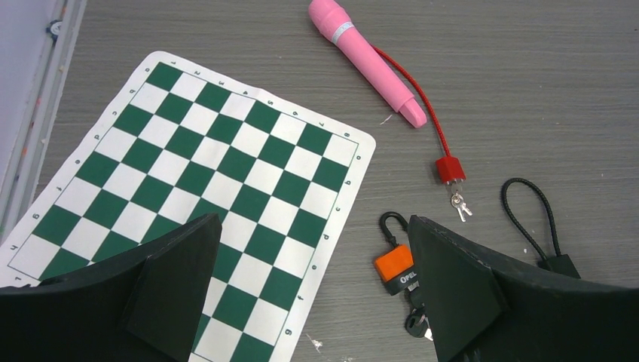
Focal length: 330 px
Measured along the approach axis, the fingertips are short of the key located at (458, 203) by 0.16 m.
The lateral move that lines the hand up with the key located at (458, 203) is 0.18 m to the right.
